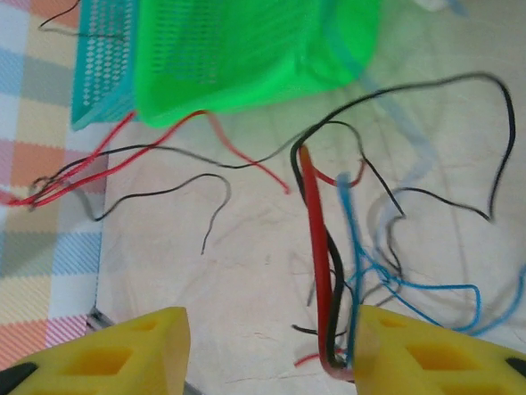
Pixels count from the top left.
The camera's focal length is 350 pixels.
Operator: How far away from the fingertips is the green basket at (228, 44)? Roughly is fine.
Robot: around 0.37 m
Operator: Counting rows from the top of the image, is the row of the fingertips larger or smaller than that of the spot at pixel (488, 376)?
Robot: smaller
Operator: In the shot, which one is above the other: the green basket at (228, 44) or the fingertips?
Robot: the green basket at (228, 44)
